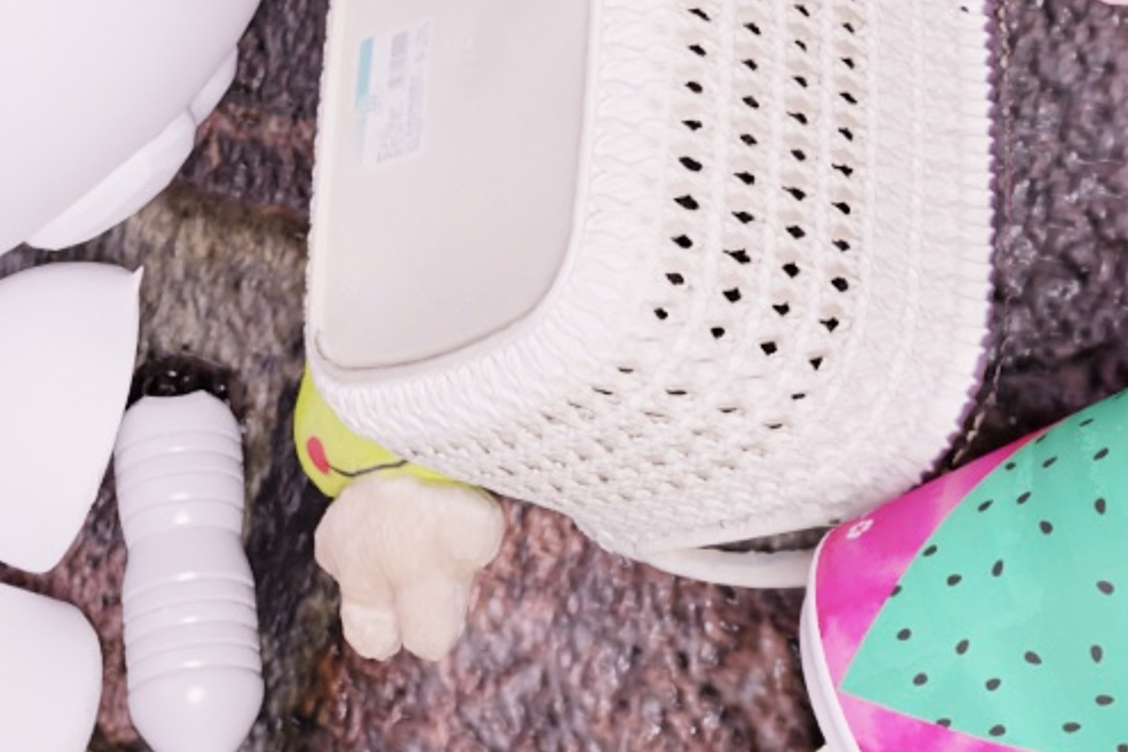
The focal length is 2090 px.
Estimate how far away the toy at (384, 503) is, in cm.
66.9
